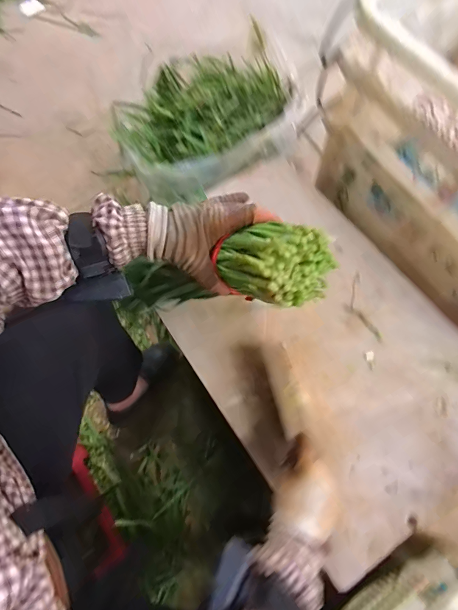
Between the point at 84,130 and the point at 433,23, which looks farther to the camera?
the point at 84,130

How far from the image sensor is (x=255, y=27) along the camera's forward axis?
914mm

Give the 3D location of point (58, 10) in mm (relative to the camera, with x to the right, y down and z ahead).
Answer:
(-728, -1251, 1446)

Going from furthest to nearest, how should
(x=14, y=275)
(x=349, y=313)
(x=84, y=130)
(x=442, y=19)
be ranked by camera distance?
(x=84, y=130) → (x=442, y=19) → (x=349, y=313) → (x=14, y=275)

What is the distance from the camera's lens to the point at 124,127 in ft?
2.95

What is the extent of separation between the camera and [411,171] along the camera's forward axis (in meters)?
0.63

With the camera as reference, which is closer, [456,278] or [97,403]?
[456,278]

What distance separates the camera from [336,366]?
0.58m

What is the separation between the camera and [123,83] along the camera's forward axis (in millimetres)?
1449

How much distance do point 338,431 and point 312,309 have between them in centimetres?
21.1

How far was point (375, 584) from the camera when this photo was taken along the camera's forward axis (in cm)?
54.3

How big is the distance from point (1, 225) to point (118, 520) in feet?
2.20

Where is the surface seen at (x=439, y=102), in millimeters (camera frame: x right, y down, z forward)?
(318, -306, 531)

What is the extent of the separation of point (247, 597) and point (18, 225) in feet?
1.37

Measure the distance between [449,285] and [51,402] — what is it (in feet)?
2.46

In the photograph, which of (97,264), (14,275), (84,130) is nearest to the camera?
(14,275)

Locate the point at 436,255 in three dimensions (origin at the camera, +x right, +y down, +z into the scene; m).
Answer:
(0.396, -0.093, 0.659)

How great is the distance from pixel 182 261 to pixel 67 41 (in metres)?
1.54

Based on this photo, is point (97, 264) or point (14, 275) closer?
point (14, 275)

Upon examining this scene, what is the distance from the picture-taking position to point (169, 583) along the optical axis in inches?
26.04

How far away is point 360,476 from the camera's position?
0.50 m

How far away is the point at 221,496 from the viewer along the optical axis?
2.428 ft

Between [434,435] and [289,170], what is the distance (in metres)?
0.56
